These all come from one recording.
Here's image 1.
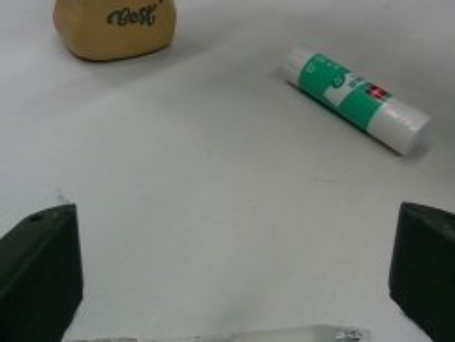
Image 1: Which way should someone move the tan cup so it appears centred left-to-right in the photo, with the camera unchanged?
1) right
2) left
1
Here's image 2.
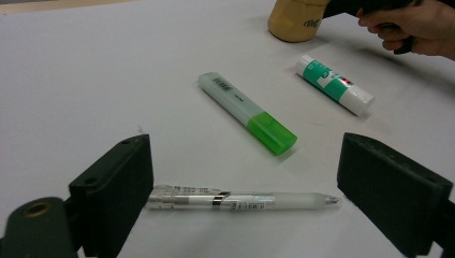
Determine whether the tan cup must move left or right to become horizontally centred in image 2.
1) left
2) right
1
